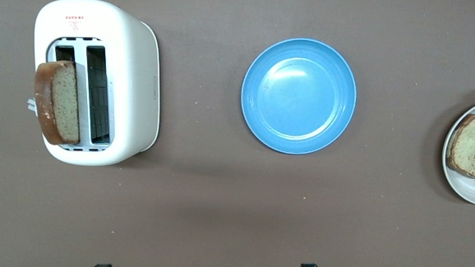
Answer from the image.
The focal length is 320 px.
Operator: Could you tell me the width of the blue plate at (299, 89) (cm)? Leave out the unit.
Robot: 19.6
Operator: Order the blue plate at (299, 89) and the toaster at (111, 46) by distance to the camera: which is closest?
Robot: toaster
